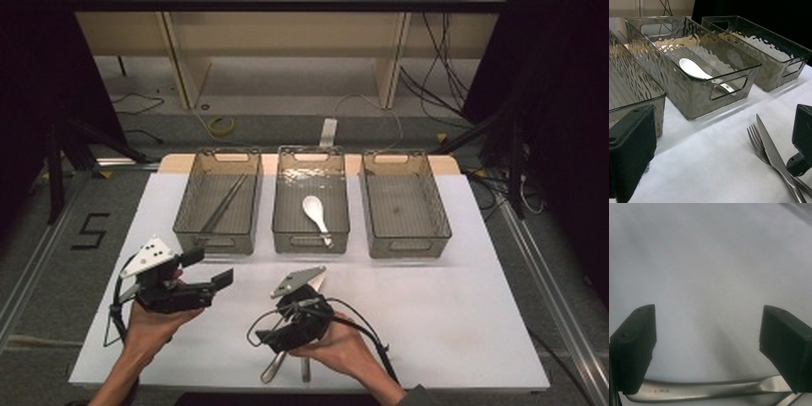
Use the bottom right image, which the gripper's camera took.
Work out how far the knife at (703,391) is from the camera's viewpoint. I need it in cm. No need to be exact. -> 14 cm, roughly.
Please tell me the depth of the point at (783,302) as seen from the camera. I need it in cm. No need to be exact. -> That's 17 cm.
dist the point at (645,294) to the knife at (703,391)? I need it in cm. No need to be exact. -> That's roughly 11 cm.
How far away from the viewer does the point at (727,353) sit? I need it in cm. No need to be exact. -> Roughly 15 cm.
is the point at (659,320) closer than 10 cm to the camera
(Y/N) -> N.
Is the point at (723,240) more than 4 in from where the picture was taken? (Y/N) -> Y.
